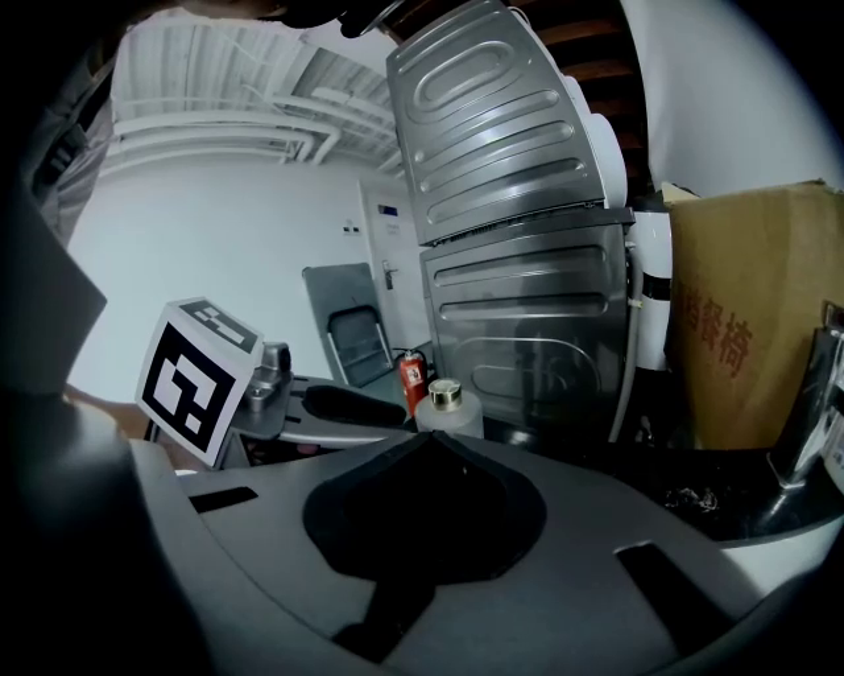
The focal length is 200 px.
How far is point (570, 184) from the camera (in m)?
0.28
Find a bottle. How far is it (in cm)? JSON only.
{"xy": [450, 409], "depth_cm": 16.9}
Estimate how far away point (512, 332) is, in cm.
45.1
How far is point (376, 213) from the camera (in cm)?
202.2
